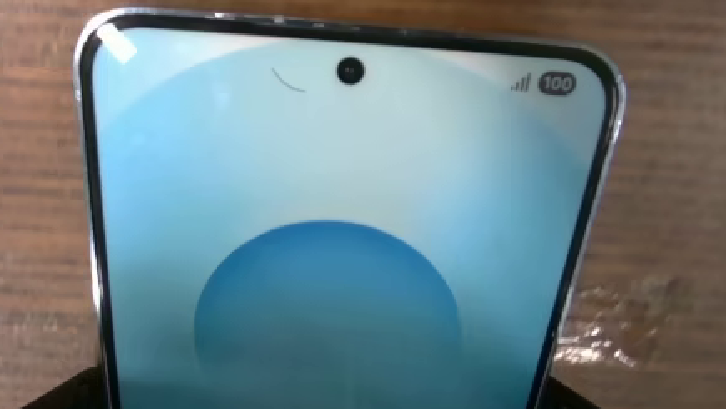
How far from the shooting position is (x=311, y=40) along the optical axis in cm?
6.6

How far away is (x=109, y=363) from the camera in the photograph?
0.08 meters

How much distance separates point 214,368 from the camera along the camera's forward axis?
0.08 meters

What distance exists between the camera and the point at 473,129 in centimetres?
7.0

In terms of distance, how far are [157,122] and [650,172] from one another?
7.2cm

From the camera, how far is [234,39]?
65 millimetres

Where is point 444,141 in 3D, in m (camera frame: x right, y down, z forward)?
(0.010, -0.008, 0.070)

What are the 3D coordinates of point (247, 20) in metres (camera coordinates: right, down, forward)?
(-0.015, -0.024, 0.071)

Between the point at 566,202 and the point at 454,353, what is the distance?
27 millimetres

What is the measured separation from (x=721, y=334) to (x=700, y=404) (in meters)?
0.01

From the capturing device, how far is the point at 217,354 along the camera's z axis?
7.8cm

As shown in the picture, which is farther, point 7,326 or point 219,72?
point 7,326

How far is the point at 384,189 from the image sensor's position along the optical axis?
0.234 ft

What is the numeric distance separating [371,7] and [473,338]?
0.05 m

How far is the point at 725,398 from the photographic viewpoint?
0.10 meters

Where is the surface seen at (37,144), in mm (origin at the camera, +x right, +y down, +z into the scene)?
(-49, -9, 77)

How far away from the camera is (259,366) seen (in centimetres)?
7.9

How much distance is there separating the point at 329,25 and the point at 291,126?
1.4cm
